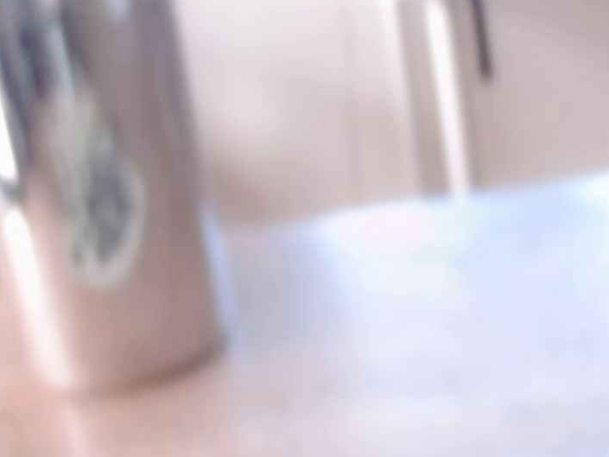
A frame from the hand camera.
Input: depth from camera for pixel (203,409)
[a] 1111 mm [b] 678 mm [c] 414 mm [d] 253 mm
Output: c
Input: Which one's nearer, pixel (327,243) or pixel (238,409)?
[a] pixel (238,409) [b] pixel (327,243)
Output: a
Input: Guess how far pixel (477,363) is from the lens.
[a] 695 mm [b] 419 mm [c] 1154 mm [d] 253 mm
Output: b
Input: Work out how far pixel (73,449) is from the camera's viewpoint.
[a] 401 mm [b] 225 mm [c] 126 mm [d] 713 mm
Output: a
Input: What depth does the camera see pixel (187,244) at?
[a] 964 mm [b] 449 mm [c] 2072 mm
Output: b
Input: What distance is there between pixel (238,409) and pixel (203,409)?
Output: 14 mm
Input: Where along the depth axis is pixel (31,456), counting from the camera?
[a] 399 mm [b] 225 mm
Output: a
